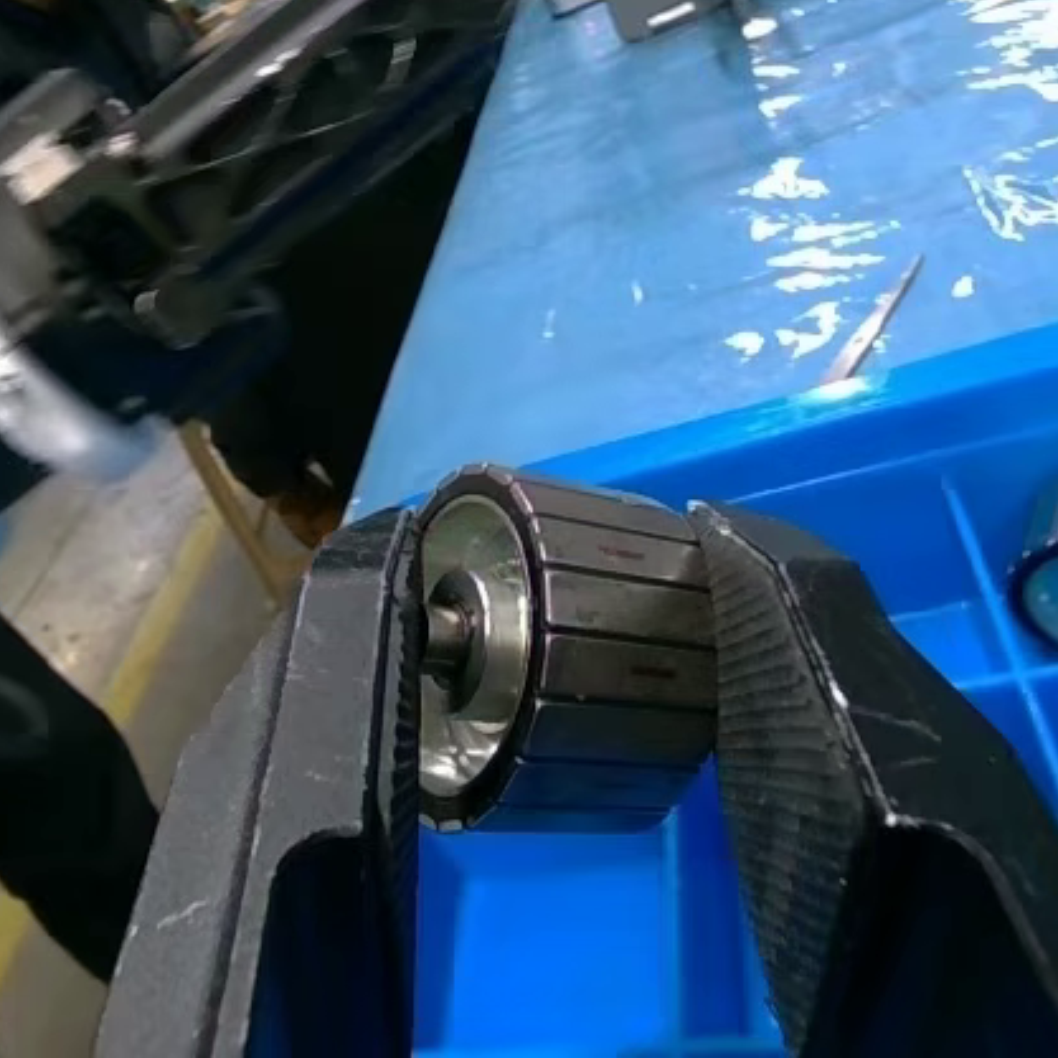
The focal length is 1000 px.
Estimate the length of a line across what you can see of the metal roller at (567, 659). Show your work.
True size: about 3.3 cm
Opposite edges: (566, 828), (569, 488)
Size in the image = sqrt((569 - 566)^2 + (828 - 488)^2) = 340 px
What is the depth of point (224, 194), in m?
0.14
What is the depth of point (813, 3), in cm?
55.6
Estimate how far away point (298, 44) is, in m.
0.13
